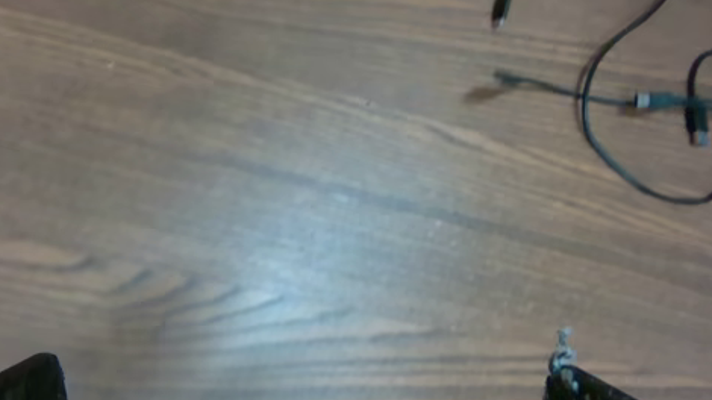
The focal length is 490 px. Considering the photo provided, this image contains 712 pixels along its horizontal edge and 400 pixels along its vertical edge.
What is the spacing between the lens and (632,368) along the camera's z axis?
411 millimetres

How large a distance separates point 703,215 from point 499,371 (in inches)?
9.82

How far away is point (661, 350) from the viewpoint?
422mm

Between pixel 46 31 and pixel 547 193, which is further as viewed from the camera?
pixel 547 193

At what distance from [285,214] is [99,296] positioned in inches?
5.44

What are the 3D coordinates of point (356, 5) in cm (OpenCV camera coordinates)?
(0.0, -16.2, 41.5)

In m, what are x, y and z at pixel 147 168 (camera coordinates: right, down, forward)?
(-0.148, -0.022, 0.338)

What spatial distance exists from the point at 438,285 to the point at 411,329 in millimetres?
40

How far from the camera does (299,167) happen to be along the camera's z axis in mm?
369

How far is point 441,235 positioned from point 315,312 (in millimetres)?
116

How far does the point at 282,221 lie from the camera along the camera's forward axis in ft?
1.170

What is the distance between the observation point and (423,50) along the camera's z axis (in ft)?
1.388

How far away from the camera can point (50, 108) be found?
328 millimetres

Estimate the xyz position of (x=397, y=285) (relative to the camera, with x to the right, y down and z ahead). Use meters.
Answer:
(0.030, 0.064, 0.371)

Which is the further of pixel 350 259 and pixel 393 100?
pixel 393 100

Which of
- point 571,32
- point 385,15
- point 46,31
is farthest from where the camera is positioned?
point 571,32

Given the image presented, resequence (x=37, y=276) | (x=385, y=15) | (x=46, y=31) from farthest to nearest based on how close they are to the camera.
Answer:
(x=385, y=15) → (x=46, y=31) → (x=37, y=276)

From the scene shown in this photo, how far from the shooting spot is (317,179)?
1.218 feet

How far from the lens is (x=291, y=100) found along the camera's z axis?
0.380m

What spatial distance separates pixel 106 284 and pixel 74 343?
1.64 inches

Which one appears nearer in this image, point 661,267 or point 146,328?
point 146,328

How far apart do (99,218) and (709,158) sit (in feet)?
1.736

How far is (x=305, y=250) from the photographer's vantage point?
356 mm
